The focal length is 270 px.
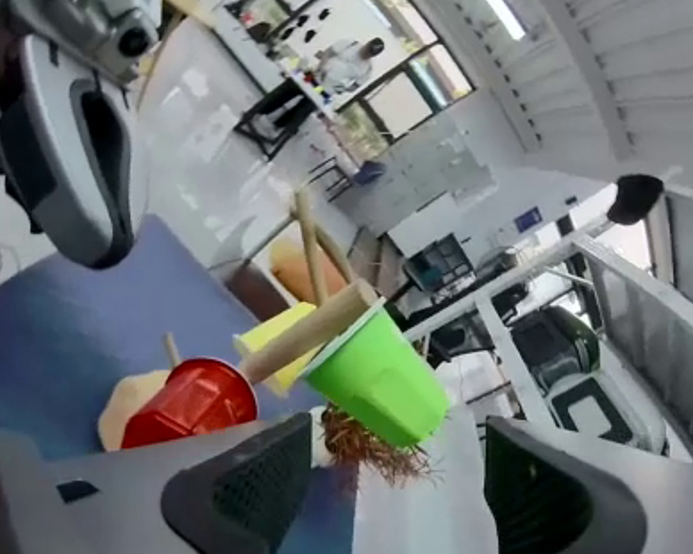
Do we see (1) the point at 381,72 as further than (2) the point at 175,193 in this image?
Yes

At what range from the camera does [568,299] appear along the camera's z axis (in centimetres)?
423.9

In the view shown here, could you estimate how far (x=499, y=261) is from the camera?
3.975 metres

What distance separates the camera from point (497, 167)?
134.42 inches

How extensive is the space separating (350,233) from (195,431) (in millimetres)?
3747

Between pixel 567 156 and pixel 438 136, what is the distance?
1726mm

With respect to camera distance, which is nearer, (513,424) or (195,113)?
(513,424)

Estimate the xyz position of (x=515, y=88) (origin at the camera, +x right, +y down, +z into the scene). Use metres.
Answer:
(2.209, -2.675, 2.859)

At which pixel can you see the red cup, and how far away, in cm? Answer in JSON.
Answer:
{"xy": [190, 402], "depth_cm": 13.6}

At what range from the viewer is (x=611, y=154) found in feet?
5.535

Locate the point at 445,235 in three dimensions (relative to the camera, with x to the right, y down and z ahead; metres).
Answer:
(1.511, -0.662, 3.952)

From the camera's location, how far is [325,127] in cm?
354.8

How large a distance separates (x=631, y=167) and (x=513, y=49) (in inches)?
82.12

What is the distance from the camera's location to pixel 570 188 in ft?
10.750

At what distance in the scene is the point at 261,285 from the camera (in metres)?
1.027

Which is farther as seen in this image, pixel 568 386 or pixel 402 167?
pixel 402 167

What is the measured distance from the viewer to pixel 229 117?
2844 mm

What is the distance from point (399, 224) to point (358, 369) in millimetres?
4016

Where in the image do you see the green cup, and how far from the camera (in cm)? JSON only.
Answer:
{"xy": [379, 372], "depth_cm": 13.5}
